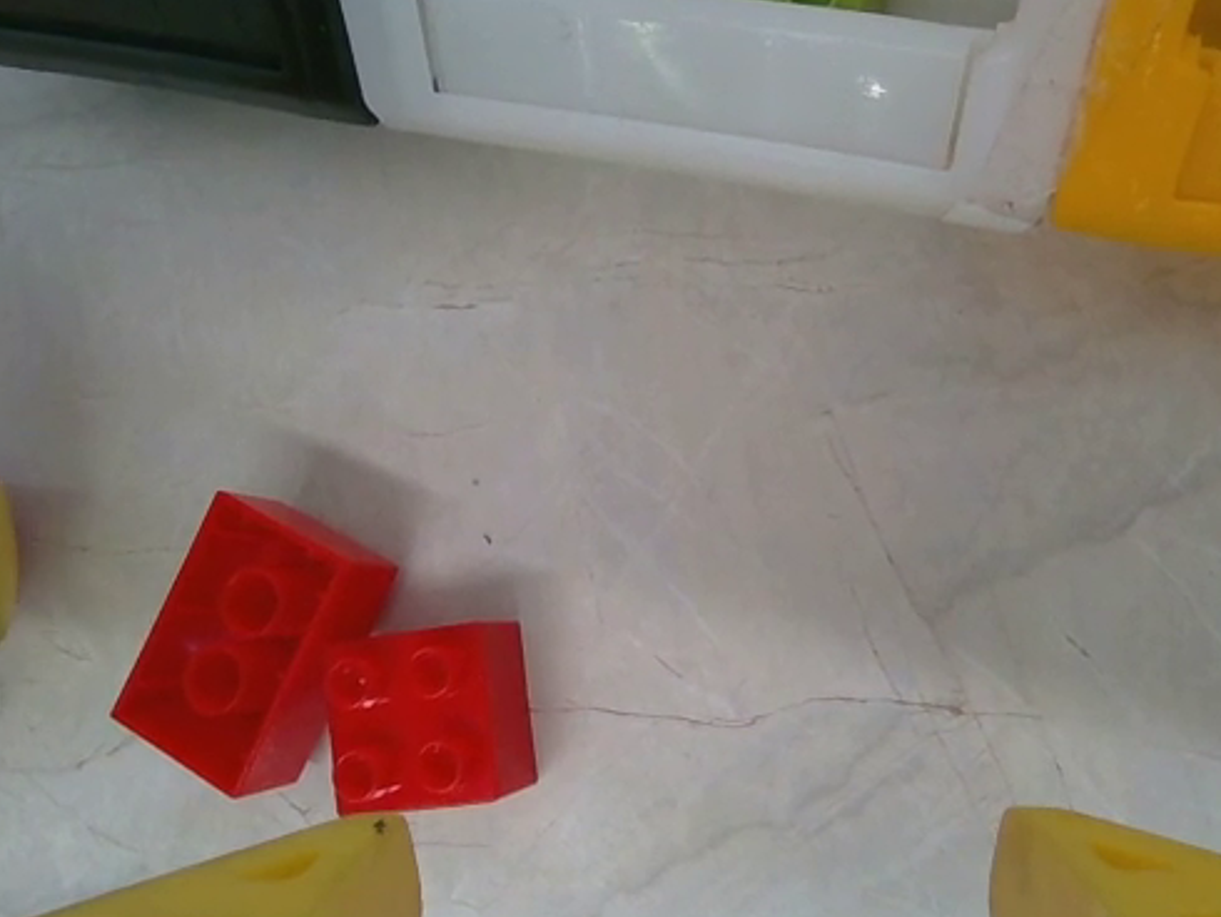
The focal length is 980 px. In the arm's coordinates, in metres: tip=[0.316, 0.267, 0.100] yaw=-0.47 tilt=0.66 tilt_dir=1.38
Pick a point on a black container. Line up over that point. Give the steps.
Black container: at (235, 16)
Where the gripper would land: (800, 768)
Gap right in the image ≈ -0.095 m
Gap up in the image ≈ 0.136 m
Image right, in the arm's axes = (cos(yaw), sin(yaw)) = (cos(-0.47), sin(-0.47)) = (0.892, -0.453)
Image up, in the arm's axes = (-sin(yaw), cos(yaw)) = (0.453, 0.892)
Move = gap right × image right + gap up × image up = -0.095 × (0.892, -0.453) + 0.136 × (0.453, 0.892) = (-0.023, 0.164) m
New position = tip + move = (0.316, 0.267) + (-0.023, 0.164) = (0.293, 0.431) m
Length of the move = √((-0.023)² + 0.164²) = 0.166 m
Lined up before the move (within 0.02 m)? 0.166 ≥ 0.02, so no
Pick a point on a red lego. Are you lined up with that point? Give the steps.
Red lego: at (275, 589)
Where the gripper would land: (800, 768)
Gap right in the image ≈ -0.094 m
Gap up in the image ≈ 0.033 m
Image right, in the arm's axes = (cos(yaw), sin(yaw)) = (cos(-0.47), sin(-0.47)) = (0.892, -0.453)
Image up, in the arm's axes = (-sin(yaw), cos(yaw)) = (0.453, 0.892)
Move = gap right × image right + gap up × image up = -0.094 × (0.892, -0.453) + 0.033 × (0.453, 0.892) = (-0.069, 0.072) m
New position = tip + move = (0.316, 0.267) + (-0.069, 0.072) = (0.247, 0.339) m
Length of the move = √((-0.069)² + 0.072²) = 0.100 m
Lined up (within 0.02 m)? 0.100 ≥ 0.02, so no
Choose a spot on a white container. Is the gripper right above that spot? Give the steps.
White container: at (524, 18)
Where the gripper would land: (800, 768)
Gap right in the image ≈ -0.036 m
Gap up in the image ≈ 0.122 m
Image right, in the arm's axes = (cos(yaw), sin(yaw)) = (cos(-0.47), sin(-0.47)) = (0.892, -0.453)
Image up, in the arm's axes = (-sin(yaw), cos(yaw)) = (0.453, 0.892)
Move = gap right × image right + gap up × image up = -0.036 × (0.892, -0.453) + 0.122 × (0.453, 0.892) = (0.023, 0.125) m
New position = tip + move = (0.316, 0.267) + (0.023, 0.125) = (0.339, 0.392) m
Length of the move = √(0.023² + 0.125²) = 0.127 m
Lined up (within 0.02 m)? 0.127 ≥ 0.02, so no
